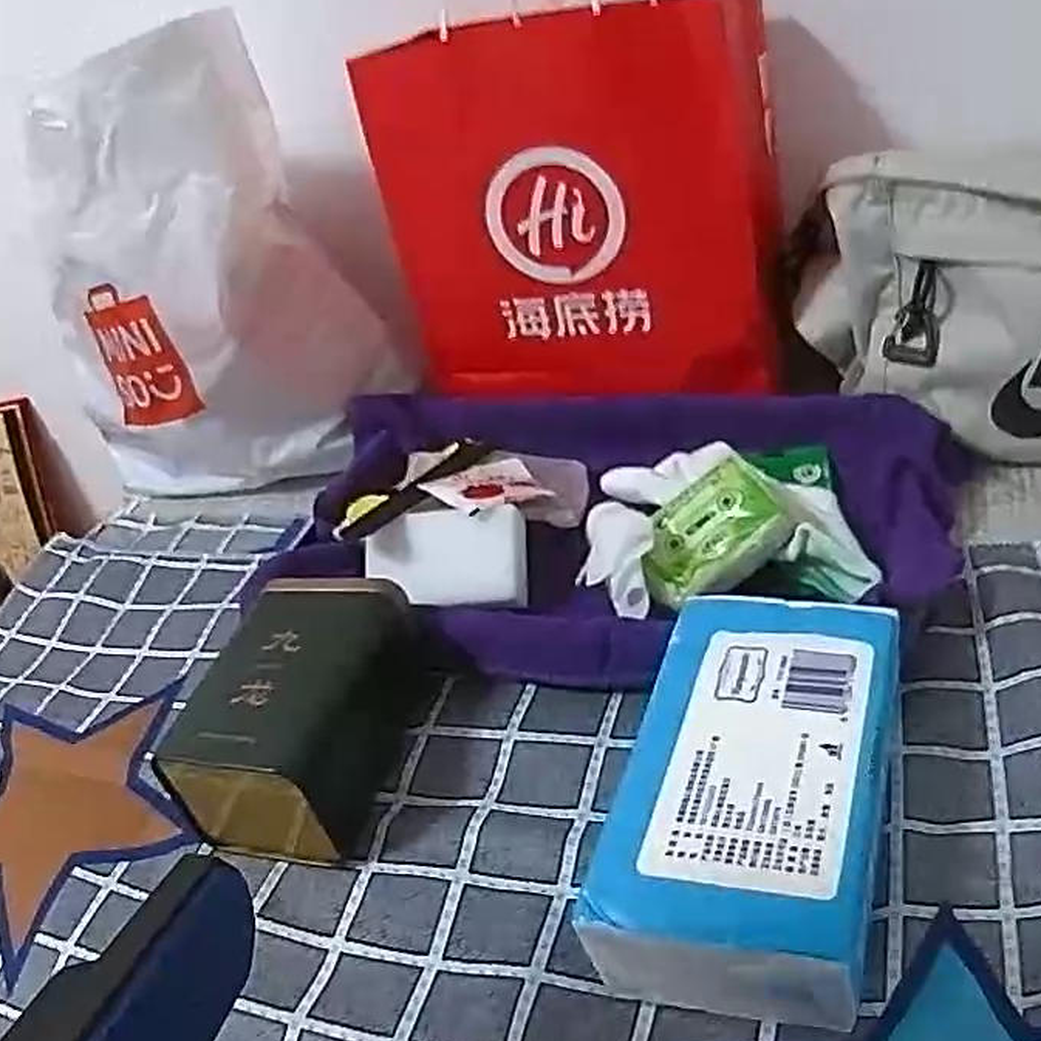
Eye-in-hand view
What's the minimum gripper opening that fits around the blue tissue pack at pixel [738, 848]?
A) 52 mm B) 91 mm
B
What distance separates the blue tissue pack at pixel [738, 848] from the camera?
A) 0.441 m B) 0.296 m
B
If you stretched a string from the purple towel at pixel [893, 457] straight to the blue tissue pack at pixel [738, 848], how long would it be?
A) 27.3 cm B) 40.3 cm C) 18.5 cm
A
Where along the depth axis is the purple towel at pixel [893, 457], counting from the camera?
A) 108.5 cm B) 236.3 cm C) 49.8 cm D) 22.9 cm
C
